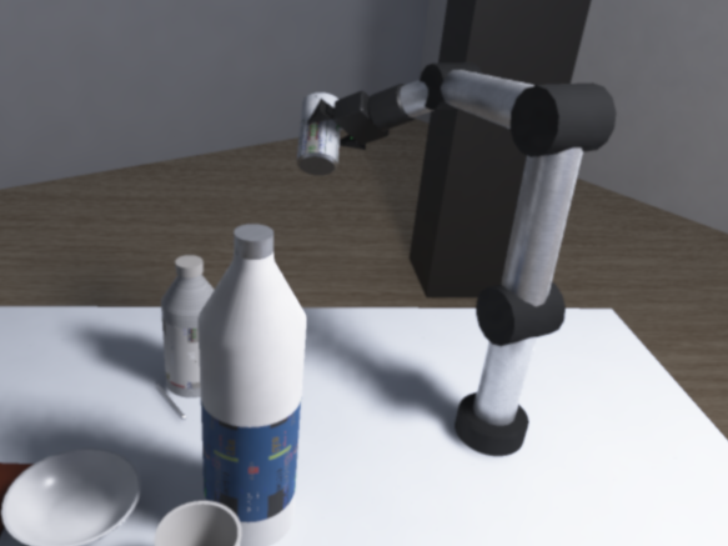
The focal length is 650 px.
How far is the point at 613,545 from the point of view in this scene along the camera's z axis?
0.659m

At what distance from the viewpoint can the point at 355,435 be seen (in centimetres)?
75.9

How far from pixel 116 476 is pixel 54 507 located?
62 mm

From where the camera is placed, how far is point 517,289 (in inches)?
26.23

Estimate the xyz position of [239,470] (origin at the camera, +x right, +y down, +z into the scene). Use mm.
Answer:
(-107, 170, 556)

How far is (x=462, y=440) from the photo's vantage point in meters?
0.761

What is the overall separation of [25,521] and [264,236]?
1.210 ft

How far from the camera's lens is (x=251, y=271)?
494mm

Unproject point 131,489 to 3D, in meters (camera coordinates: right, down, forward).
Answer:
(-0.228, 0.213, 0.632)

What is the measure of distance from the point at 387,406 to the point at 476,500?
166mm

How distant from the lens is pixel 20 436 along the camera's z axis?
0.703 meters

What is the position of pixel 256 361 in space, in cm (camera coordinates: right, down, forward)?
(-8.3, 6.9, 50.2)

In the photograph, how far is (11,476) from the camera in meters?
0.646

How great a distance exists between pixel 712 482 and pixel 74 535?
0.683 metres

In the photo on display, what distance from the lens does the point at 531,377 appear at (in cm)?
89.2

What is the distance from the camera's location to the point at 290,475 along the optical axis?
592 millimetres
